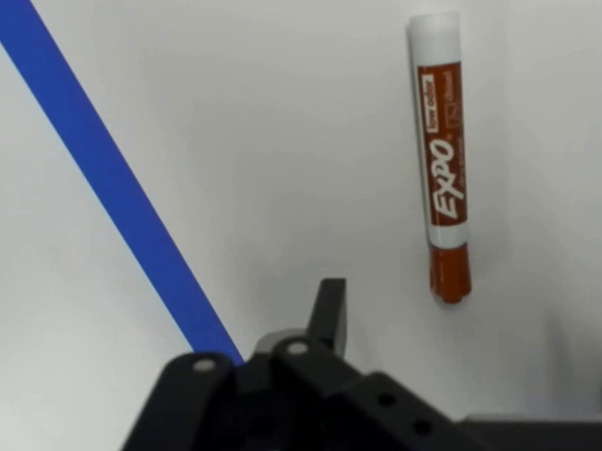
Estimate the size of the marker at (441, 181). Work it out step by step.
Physical span ≈ 11.8 cm
Edge pixels: (433, 14), (448, 303)
Span in the image = √((448 − 433)² + (303 − 14)²) = 289 px
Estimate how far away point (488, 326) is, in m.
0.246
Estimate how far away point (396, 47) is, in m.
0.201
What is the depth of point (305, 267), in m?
0.244
